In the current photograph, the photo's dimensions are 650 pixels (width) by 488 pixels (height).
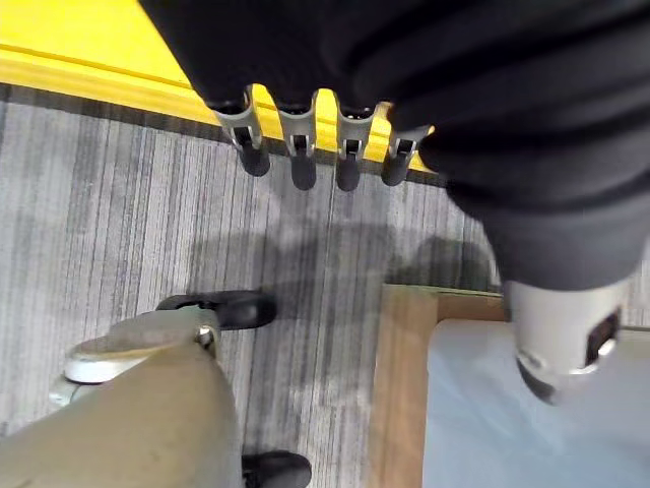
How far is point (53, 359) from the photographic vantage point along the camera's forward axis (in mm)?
480

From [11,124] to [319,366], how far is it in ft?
2.034

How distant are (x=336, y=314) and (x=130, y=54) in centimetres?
44.7

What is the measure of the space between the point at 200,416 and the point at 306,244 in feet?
1.430

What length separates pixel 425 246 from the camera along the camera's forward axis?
60.5 cm

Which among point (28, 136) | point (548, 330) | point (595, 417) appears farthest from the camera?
point (28, 136)

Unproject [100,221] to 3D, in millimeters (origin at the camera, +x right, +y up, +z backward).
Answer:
(-368, 66, -503)

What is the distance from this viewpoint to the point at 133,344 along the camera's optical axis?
0.734 feet

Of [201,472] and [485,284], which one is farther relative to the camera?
[485,284]

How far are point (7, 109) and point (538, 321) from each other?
0.724 meters

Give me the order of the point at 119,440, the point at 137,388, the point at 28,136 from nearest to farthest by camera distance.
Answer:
1. the point at 119,440
2. the point at 137,388
3. the point at 28,136

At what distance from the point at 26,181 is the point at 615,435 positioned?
2.470 feet

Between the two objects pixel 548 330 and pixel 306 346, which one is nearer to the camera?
pixel 548 330

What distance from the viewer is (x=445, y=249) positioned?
61.2cm

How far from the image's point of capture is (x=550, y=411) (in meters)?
0.268

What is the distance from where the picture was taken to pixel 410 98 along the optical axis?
60 mm

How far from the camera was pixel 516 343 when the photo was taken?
80 mm

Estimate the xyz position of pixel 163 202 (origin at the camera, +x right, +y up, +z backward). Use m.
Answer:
(-0.278, 0.099, -0.522)

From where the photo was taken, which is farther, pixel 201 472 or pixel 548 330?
pixel 201 472

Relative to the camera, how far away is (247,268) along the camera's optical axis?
547mm

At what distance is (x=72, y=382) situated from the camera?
0.212 meters

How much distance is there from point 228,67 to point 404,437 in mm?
601

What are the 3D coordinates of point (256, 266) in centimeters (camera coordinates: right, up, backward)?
(-13.2, -0.7, -55.0)
